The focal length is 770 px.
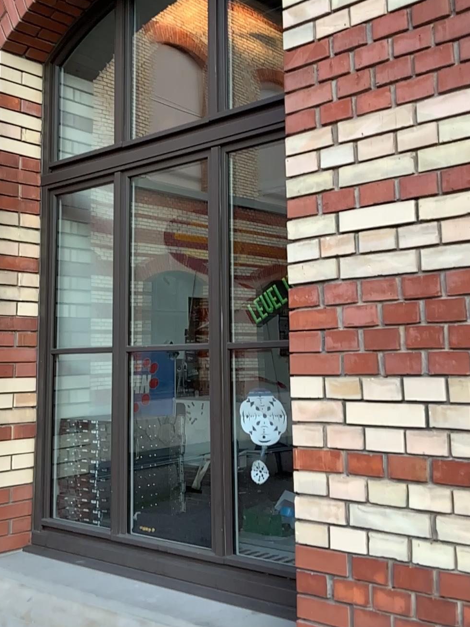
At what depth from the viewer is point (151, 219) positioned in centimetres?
489

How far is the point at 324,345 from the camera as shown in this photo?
7.56ft

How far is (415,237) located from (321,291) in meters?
0.35

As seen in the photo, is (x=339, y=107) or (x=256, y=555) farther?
(x=256, y=555)

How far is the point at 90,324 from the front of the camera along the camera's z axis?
13.2ft

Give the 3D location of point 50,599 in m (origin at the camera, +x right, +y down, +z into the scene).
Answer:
(-0.71, 1.09, 3.04)

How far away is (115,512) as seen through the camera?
3459 mm

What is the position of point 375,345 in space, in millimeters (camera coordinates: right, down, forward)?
(400, 92, 2189)

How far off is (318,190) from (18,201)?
1842mm

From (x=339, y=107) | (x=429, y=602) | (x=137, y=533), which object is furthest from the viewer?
(x=137, y=533)

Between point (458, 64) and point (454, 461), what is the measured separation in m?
1.06

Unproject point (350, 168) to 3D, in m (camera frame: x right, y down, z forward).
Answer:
(0.34, -0.43, 2.26)

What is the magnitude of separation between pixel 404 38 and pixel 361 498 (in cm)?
131

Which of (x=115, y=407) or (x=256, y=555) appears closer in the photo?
(x=256, y=555)

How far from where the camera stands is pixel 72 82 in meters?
3.97

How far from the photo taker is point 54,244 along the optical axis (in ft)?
12.4

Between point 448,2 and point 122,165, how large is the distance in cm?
170

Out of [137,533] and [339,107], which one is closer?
[339,107]

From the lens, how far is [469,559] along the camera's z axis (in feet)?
6.49

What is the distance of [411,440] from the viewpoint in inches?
82.8

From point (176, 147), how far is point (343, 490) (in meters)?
1.57

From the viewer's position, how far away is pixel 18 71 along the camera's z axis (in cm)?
366

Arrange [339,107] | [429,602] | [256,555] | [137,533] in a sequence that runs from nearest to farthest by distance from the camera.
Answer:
[429,602] → [339,107] → [256,555] → [137,533]
